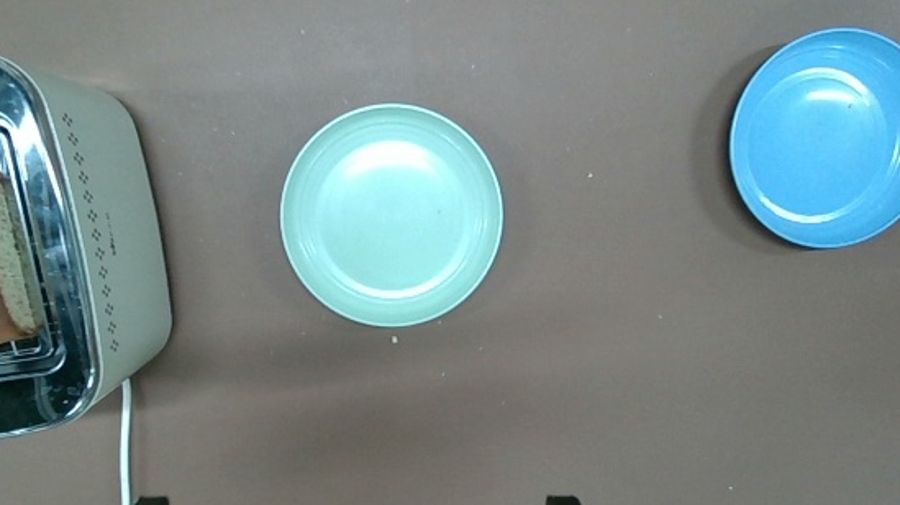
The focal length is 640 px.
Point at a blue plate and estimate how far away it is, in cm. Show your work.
Location: (827, 118)
Opposite edges: (825, 31), (825, 246)
Size in pixels = 246 − 31 = 215 px
True size ≈ 19.5 cm
Distance = focal length × true size ÷ size in pixels = 640 × 19.5 ÷ 215 = 58.0 cm
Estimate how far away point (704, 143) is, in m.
0.596
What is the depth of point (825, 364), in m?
0.631
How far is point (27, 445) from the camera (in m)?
0.606
